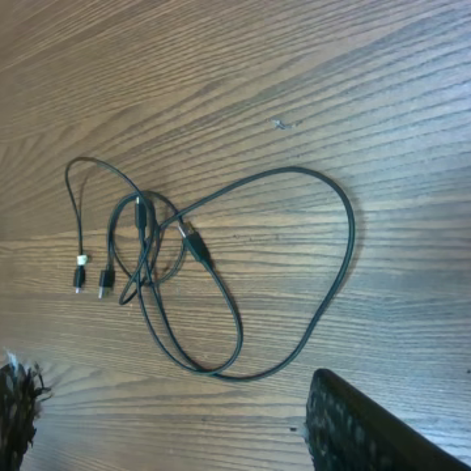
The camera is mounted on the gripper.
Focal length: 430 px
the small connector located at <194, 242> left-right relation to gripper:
right
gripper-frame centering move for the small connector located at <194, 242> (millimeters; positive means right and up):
14, -102
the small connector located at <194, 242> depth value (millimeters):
397
